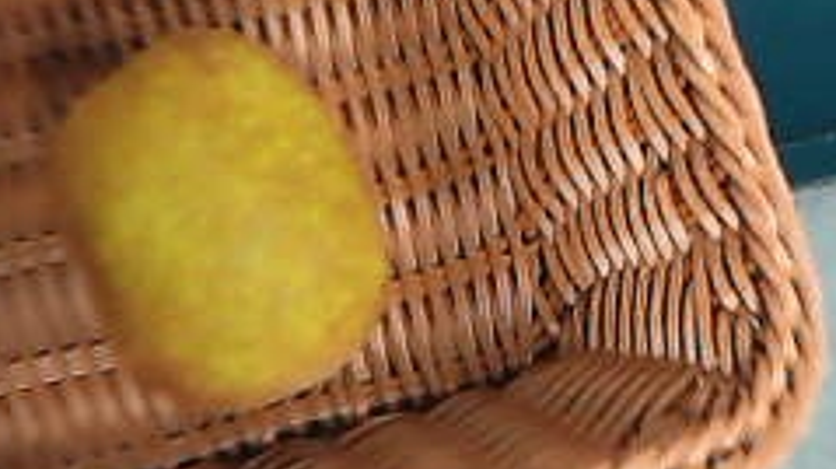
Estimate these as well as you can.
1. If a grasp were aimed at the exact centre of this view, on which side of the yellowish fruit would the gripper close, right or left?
right
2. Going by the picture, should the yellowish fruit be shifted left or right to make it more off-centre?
left
